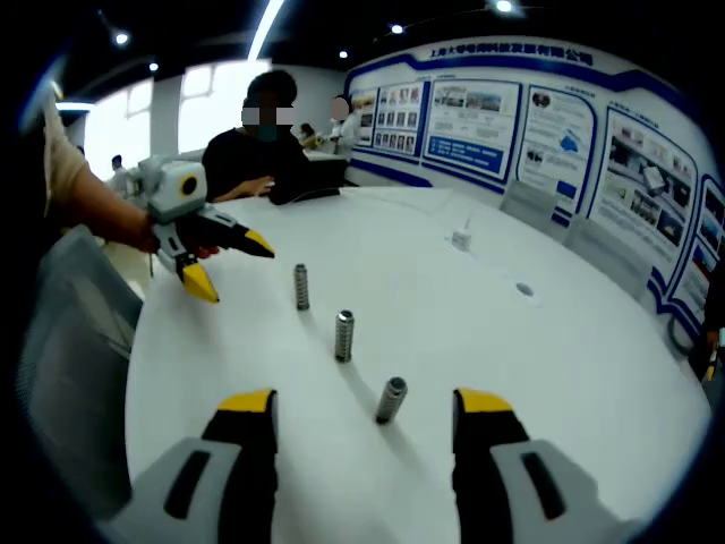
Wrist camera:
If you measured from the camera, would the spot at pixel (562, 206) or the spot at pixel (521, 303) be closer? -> The spot at pixel (521, 303).
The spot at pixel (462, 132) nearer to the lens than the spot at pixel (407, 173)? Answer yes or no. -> Yes.
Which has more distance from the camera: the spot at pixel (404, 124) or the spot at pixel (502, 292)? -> The spot at pixel (404, 124).
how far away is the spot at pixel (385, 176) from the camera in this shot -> 330 centimeters.
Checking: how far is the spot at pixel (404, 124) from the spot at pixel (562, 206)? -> 225 centimeters.
